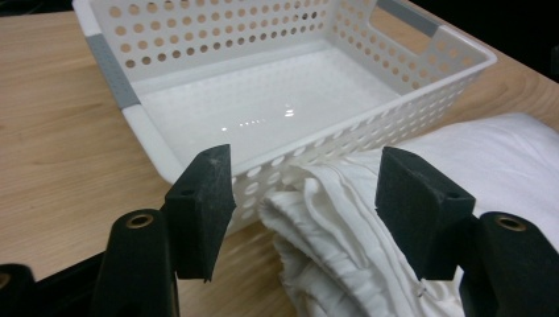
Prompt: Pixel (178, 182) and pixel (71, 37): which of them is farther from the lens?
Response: pixel (71, 37)

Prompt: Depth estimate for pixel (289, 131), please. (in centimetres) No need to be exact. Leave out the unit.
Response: 27

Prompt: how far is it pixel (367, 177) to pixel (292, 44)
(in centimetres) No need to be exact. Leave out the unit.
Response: 26

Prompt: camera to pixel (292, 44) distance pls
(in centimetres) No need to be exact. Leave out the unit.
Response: 37

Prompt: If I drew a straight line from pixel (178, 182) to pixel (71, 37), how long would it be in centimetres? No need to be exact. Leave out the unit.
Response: 35

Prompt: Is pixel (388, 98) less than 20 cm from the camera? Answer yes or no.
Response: no

